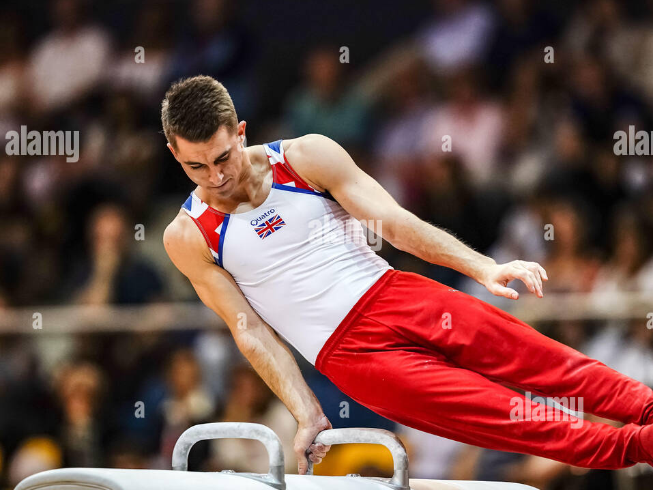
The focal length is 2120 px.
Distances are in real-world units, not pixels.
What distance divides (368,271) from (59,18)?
9144 millimetres

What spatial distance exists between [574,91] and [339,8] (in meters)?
2.29

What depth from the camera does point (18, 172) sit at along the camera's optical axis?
581 inches

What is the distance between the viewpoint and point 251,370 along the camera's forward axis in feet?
38.2

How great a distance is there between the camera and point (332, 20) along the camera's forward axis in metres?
14.6

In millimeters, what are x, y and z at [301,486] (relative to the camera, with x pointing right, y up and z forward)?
(-70, -686, 6030)

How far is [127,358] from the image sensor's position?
40.0 feet

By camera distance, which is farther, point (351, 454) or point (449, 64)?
point (449, 64)

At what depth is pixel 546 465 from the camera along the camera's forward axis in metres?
10.4

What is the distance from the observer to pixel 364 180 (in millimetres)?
6974

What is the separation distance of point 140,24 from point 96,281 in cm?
250

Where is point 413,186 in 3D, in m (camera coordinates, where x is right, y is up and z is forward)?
(0.52, 0.35, 12.66)

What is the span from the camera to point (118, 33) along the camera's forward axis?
604 inches

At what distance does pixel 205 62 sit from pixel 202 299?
7.23 metres

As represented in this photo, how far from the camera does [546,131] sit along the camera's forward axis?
12.8 m

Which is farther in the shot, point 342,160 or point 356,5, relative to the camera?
point 356,5

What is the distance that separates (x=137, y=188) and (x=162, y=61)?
125 cm

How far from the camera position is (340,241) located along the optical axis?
7102 mm

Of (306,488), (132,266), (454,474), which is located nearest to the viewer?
(306,488)

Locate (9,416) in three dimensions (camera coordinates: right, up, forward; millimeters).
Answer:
(-1882, -1020, 12618)

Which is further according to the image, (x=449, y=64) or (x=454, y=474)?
(x=449, y=64)

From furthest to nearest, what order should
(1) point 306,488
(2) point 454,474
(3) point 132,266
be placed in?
(3) point 132,266 > (2) point 454,474 > (1) point 306,488

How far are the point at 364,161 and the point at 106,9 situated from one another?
3337 millimetres
